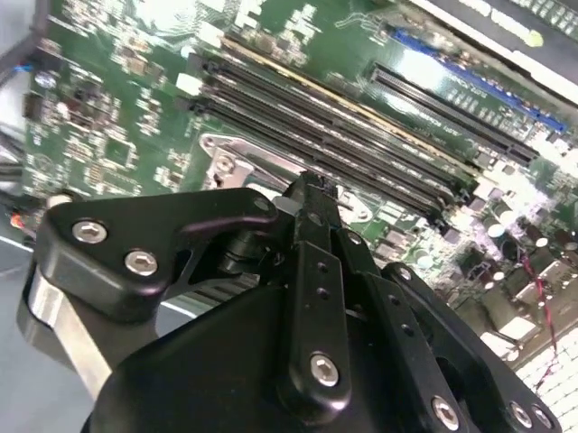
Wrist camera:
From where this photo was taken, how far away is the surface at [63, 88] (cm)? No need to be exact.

about 18 centimetres

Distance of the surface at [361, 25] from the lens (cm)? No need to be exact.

about 16 centimetres

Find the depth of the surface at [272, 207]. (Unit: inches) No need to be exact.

about 4 inches

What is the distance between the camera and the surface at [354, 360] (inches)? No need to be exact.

about 3 inches

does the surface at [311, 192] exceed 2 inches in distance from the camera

yes

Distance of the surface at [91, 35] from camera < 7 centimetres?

no

